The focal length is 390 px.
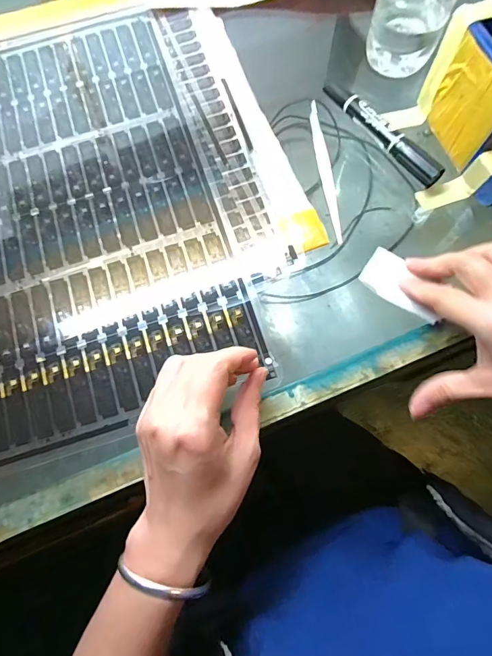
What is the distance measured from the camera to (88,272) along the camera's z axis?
0.32 metres

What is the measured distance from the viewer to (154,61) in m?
0.40

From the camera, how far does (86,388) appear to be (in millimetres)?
293

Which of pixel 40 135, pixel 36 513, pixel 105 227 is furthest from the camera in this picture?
pixel 40 135

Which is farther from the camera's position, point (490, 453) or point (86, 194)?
point (490, 453)

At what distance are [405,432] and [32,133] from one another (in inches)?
41.41

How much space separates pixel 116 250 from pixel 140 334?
0.261 feet

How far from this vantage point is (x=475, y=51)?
301 millimetres

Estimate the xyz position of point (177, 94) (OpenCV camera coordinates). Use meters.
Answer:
(-0.068, -0.229, 0.382)

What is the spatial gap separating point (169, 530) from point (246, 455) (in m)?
0.06

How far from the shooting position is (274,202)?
1.117 feet

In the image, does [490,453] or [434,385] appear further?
[490,453]

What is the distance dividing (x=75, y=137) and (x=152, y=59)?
0.387ft

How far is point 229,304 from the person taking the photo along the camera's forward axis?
0.31 m

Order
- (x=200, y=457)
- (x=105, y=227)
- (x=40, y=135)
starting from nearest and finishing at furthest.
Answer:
(x=200, y=457)
(x=105, y=227)
(x=40, y=135)

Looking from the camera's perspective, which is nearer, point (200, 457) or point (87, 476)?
point (200, 457)

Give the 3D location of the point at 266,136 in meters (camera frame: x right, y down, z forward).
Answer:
(0.019, -0.178, 0.366)

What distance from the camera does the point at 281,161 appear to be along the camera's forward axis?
358mm

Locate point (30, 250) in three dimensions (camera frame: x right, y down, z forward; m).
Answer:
(-0.185, -0.066, 0.328)

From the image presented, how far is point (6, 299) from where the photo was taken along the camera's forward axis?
31.6 centimetres

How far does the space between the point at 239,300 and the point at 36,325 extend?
6.49 inches

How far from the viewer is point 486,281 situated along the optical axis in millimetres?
267

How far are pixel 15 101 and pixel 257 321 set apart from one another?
1.096 ft
